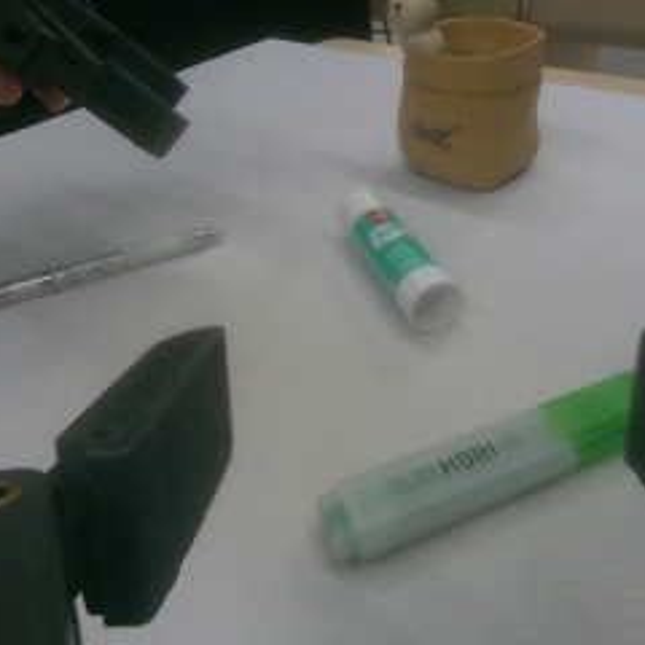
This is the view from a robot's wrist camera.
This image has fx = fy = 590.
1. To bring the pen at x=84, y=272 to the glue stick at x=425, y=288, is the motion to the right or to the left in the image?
Right.
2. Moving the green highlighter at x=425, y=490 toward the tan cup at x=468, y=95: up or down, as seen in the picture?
Up.
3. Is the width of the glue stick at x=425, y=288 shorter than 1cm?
No.
